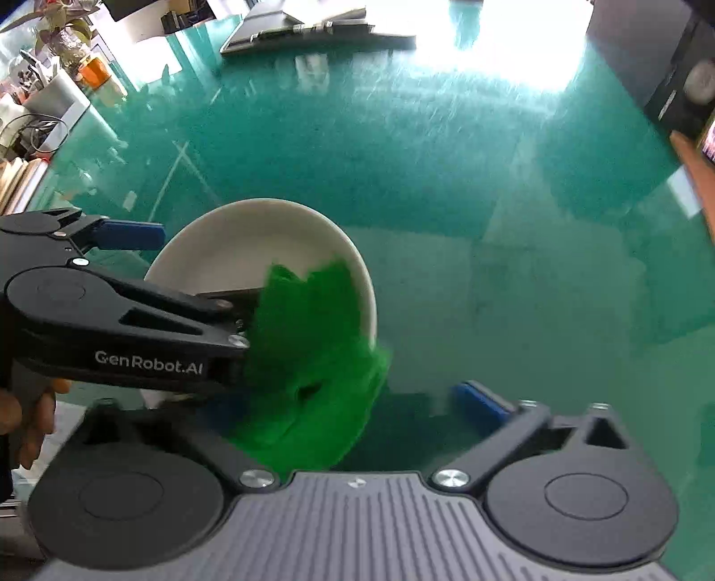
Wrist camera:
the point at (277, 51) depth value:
11 in
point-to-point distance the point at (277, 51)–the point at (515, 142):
11 in
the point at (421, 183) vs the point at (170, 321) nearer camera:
the point at (170, 321)
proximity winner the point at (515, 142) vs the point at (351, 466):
the point at (351, 466)
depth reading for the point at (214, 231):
5 in
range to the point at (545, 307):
7 in
